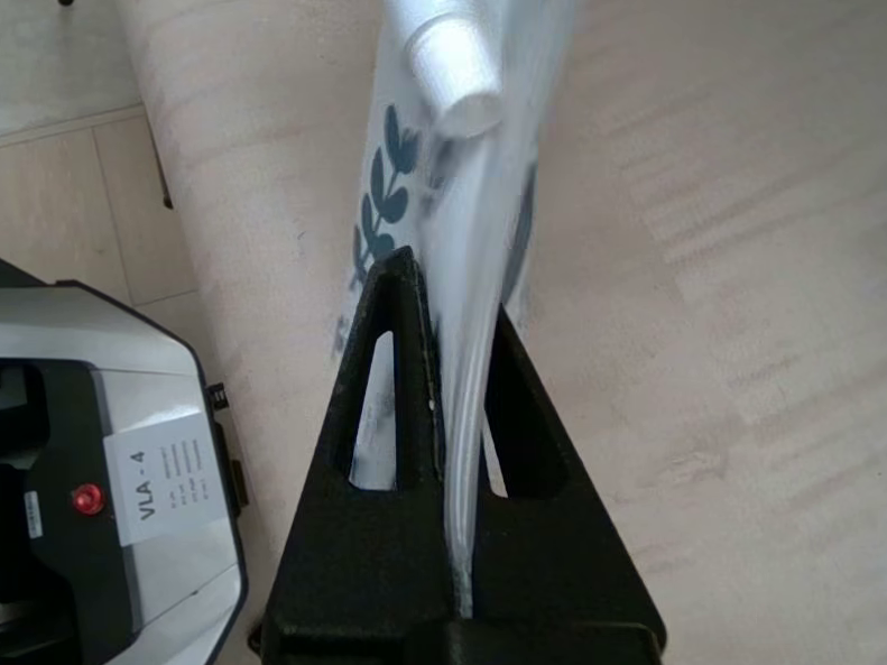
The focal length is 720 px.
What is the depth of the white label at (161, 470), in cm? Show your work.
Real size ≈ 10.6 cm
Edges: (150, 425), (178, 532)
Size in pixels = sqrt((178 - 150)^2 + (532 - 425)^2) = 111 px
Distance from the camera = focal length * real size / size in pixels = 720 * 10.6 / 111 = 68.8 cm
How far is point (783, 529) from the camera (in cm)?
17.5
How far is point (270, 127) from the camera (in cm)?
22.1
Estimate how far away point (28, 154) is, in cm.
109.5
